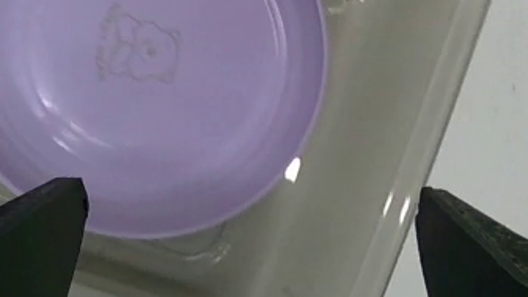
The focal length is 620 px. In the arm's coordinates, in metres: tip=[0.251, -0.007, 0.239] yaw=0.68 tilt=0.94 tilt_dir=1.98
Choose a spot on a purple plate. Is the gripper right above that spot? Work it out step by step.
Purple plate: pixel (134, 43)
Going straight down, the gripper lands at: (142, 162)
Gap right in the picture ≈ -0.004 m
Gap up in the picture ≈ 0.060 m
Picture right, in the arm's axes = (cos(yaw), sin(yaw)) = (cos(0.68), sin(0.68)) = (0.778, 0.629)
Picture up, in the arm's axes = (-sin(yaw), cos(yaw)) = (-0.629, 0.778)
Move = gap right × picture right + gap up × picture up = -0.004 × (0.778, 0.629) + 0.060 × (-0.629, 0.778) = (-0.041, 0.044) m
Target = tip + move = (0.251, -0.007) + (-0.041, 0.044) = (0.210, 0.037) m
Distance to move = √((-0.041)² + 0.044²) = 0.060 m
Lined up (within 0.02 m)? 0.060 ≥ 0.02, so no
